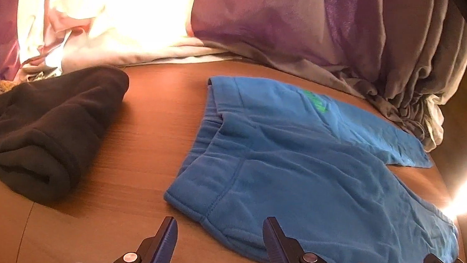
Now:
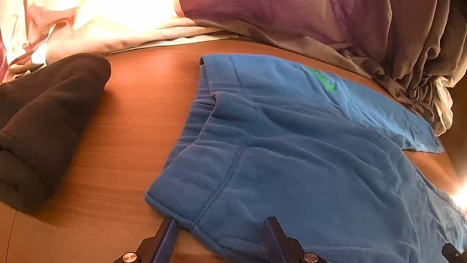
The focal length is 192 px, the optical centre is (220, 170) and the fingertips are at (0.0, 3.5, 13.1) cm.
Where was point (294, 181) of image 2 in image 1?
[285, 188]
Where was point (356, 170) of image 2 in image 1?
[339, 180]
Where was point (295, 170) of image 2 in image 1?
[286, 178]
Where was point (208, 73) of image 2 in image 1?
[215, 93]
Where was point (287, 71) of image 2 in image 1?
[284, 94]
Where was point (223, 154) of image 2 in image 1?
[228, 163]
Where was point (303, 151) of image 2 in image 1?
[293, 163]
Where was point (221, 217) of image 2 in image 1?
[226, 213]
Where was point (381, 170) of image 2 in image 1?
[362, 181]
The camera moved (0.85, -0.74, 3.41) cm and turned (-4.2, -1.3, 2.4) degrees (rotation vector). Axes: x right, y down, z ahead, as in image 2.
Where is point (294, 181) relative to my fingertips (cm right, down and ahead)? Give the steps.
Same point in image 1: (285, 188)
Lens distortion: small
Corrected for the turn = (285, 188) rotated by (4.2, 1.3, -2.4) degrees = (290, 171)
Disparity in y = 171 - 181 = -10 px
Pixels from centre = 171 - 170 = 1 px
Depth = (focal length × move down - pixels from centre × move ahead) / disparity = (192 × (-0.74) - 1 × 3.41) / (-10) = (-142.08 - 3.41) / (-10) = -145.49 / (-10) = 14.5 cm
Right of the camera ≈ 6.0 cm
Down from the camera ≈ 0.9 cm
From the fingertips = (right, down, depth) - fingertips = (6.0, 0.9, 14.5) - (0.0, 3.5, 13.1) = (6.0, -2.6, 1.4) cm
Between the fingers? no
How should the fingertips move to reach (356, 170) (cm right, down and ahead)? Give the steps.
Same point in image 1: (339, 180)
Lens distortion: too large to triangulate
Depth ≈ 14.6 cm
Right of the camera ≈ 12.7 cm
Down from the camera ≈ 0.0 cm
From the fingertips = (right, down, depth) - fingertips = (12.7, 0.0, 14.6) - (0.0, 3.5, 13.1) = (12.7, -3.5, 1.5) cm
Between the fingers? no
